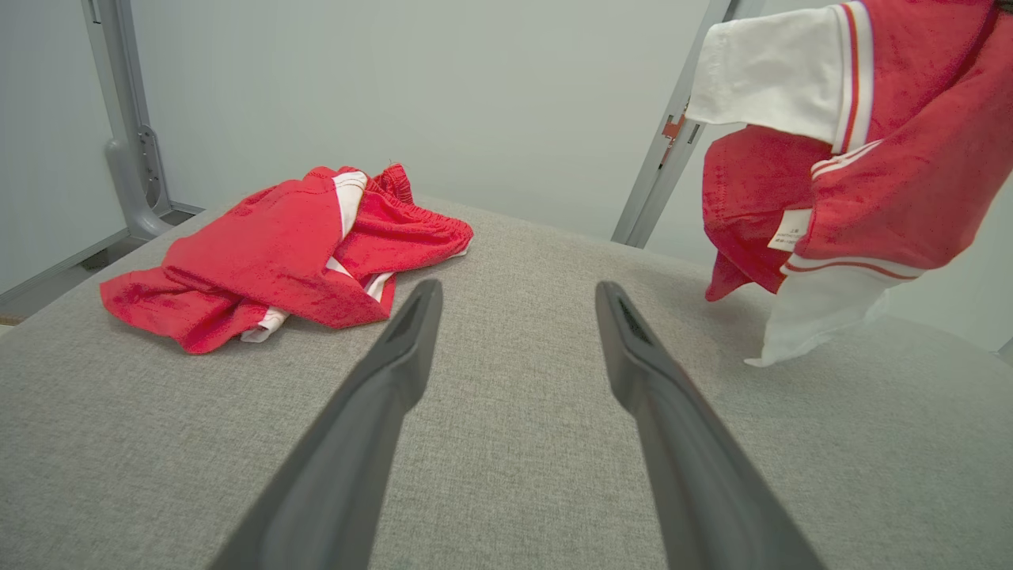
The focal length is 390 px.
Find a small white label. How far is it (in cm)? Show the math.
Location: (787, 230)
Edges: (781, 250), (802, 209)
Apparent size = √((802 - 781)² + (250 - 209)²) = 46 px
True size ≈ 3.0 cm
Distance = focal length × true size / apparent size = 390 × 3.0 / 46 = 25.4 cm
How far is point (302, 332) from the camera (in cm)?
24.0
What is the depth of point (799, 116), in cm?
24.7
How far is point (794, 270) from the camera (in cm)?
23.2
